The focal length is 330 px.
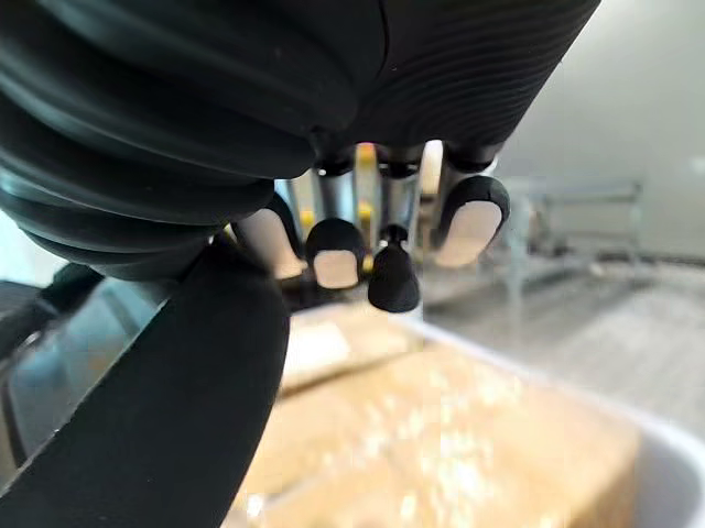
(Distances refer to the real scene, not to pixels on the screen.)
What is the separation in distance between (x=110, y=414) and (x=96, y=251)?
0.04 m

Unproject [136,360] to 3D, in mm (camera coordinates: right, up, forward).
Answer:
(-49, -20, 78)

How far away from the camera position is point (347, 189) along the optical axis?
110mm

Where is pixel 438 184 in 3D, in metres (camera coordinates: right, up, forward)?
(0.030, 0.029, 0.105)

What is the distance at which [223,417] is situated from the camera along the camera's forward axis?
0.278 feet

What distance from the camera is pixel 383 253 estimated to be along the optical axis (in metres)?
0.13

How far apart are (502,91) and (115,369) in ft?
0.35

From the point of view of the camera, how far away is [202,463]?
80mm

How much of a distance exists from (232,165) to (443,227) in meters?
0.08

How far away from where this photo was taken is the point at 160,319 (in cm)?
8.6

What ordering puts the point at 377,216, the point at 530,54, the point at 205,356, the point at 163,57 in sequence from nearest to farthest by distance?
the point at 163,57 < the point at 530,54 < the point at 205,356 < the point at 377,216

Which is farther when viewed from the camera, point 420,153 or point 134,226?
point 420,153

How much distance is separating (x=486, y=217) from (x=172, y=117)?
9.1 cm

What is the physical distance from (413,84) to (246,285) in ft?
0.23

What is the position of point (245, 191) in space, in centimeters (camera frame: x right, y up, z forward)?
(-2.0, 1.7, 6.8)

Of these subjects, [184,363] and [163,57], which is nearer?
[163,57]

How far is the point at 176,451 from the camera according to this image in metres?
0.08

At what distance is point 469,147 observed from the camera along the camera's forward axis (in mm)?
89

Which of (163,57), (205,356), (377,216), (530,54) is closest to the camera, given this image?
(163,57)

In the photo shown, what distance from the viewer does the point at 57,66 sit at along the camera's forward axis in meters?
0.04

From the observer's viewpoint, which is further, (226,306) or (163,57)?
(226,306)

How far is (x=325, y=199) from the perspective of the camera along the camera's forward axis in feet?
0.37

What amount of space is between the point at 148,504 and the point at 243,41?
88mm
